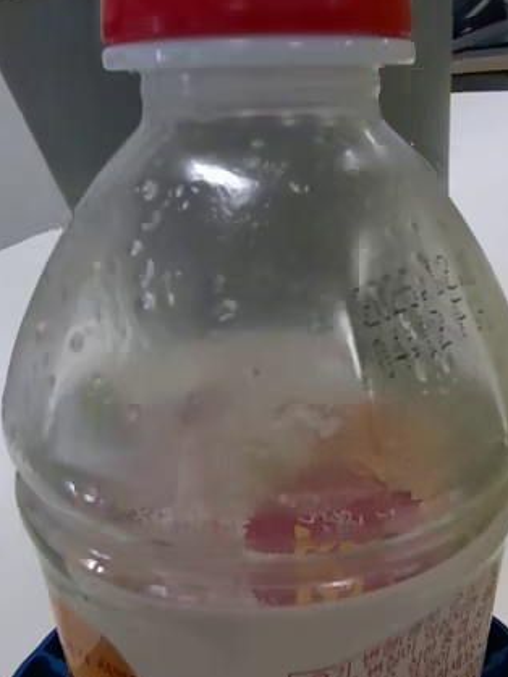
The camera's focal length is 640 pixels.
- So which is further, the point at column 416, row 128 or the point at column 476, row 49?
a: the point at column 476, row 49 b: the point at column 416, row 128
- a
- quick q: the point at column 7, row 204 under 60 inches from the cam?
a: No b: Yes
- b
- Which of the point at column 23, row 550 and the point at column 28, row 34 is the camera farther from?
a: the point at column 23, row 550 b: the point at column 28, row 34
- a
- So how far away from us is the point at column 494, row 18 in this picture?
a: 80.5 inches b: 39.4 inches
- a
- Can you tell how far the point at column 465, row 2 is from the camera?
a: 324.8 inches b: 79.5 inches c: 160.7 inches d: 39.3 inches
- b
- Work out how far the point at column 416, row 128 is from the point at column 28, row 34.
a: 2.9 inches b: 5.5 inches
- b
